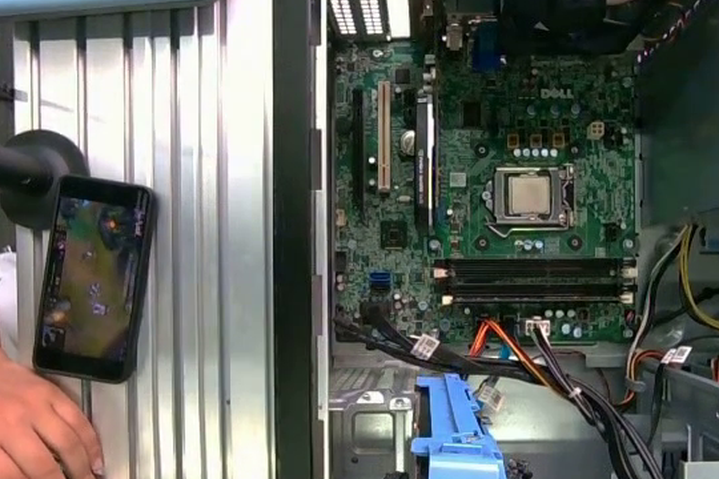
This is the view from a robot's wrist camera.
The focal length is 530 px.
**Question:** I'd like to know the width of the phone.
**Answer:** My estimate is 8.3 cm.

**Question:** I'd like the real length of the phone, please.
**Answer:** Around 16.3 cm long.

